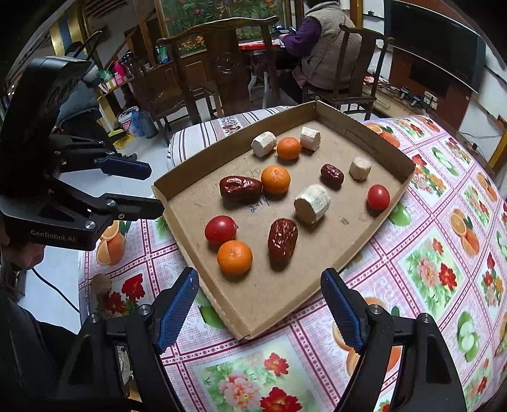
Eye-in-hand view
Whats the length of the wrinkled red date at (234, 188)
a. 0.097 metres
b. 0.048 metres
b. 0.048 metres
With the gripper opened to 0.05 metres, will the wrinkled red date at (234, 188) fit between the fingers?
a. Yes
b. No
a. Yes
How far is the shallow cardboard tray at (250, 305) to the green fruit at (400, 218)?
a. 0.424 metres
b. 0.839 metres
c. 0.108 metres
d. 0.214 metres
d. 0.214 metres
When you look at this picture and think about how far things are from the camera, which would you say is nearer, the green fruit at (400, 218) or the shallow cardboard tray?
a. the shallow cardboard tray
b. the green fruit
a. the shallow cardboard tray
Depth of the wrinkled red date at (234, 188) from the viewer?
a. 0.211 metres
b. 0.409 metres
a. 0.211 metres
